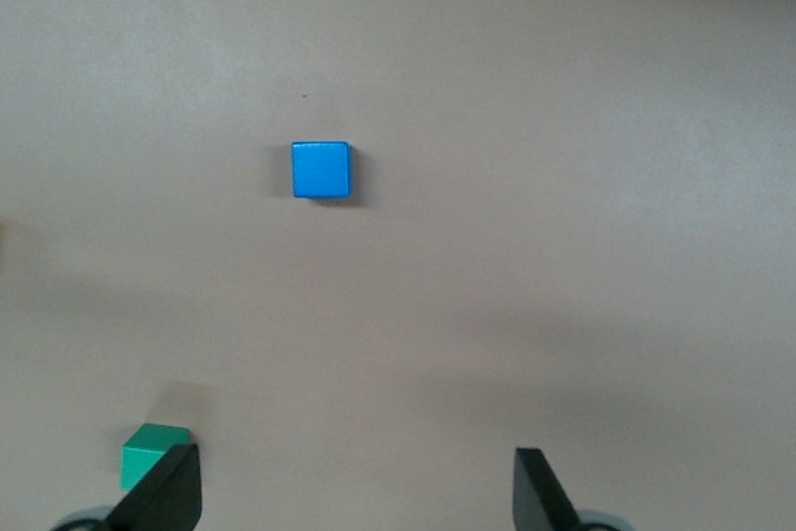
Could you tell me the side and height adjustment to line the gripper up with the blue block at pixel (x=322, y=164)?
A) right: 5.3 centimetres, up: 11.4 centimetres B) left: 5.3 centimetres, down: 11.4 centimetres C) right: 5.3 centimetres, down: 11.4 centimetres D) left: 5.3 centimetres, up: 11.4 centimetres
D
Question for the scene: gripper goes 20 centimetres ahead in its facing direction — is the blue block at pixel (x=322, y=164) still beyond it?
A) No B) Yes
B
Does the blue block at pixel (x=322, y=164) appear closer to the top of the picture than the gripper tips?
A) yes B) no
A
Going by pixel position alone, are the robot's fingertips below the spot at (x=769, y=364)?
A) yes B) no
A
